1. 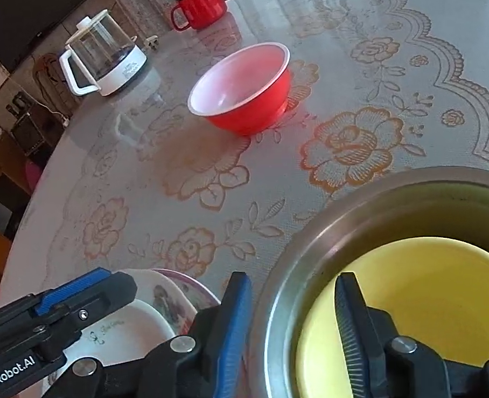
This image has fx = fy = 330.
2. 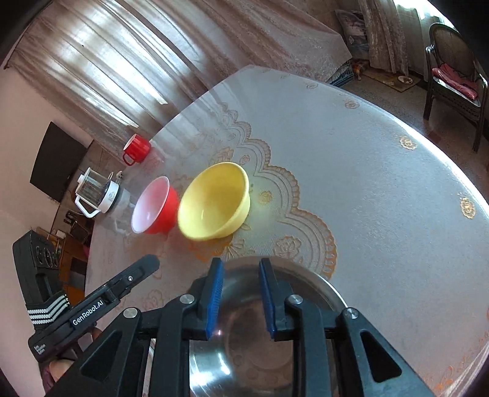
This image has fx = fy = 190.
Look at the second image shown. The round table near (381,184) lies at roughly 17.0 cm from the camera.
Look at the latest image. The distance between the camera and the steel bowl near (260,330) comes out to 17.1 cm.
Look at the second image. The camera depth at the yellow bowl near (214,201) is 29.0 cm.
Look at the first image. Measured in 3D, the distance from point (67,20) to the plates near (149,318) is 228.1 cm.
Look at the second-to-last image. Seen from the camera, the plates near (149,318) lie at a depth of 21.9 cm.
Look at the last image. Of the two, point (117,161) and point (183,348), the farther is point (117,161).
